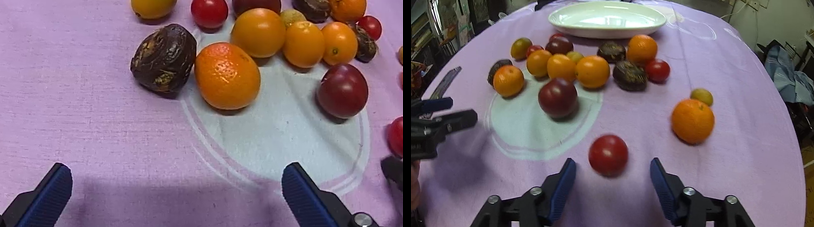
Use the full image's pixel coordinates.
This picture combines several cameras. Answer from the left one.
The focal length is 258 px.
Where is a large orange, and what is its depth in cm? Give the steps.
Position in the image: (227, 82)
Edges: (219, 42), (236, 110)
Span in pixels = sqrt((236 - 219)^2 + (110 - 42)^2) = 70 px
Real span: about 4.2 cm
Depth = focal length * real span / span in pixels = 258 * 4.2 / 70 = 15.5 cm
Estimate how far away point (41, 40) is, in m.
0.186
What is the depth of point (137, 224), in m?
0.123
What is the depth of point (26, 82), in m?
0.165
